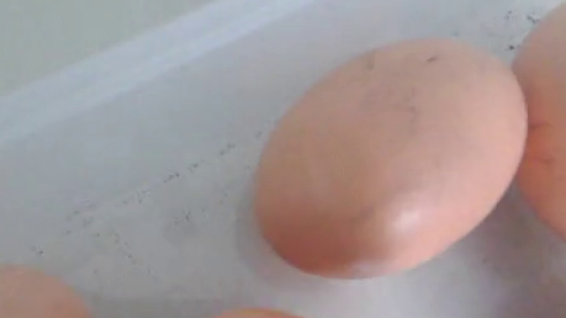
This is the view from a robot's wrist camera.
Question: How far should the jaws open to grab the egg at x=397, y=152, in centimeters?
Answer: I'd say 3.9 cm.

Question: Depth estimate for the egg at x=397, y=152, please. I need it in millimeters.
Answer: Somewhere near 104 mm.

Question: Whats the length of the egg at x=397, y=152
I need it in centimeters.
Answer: It measures roughly 5.6 cm.

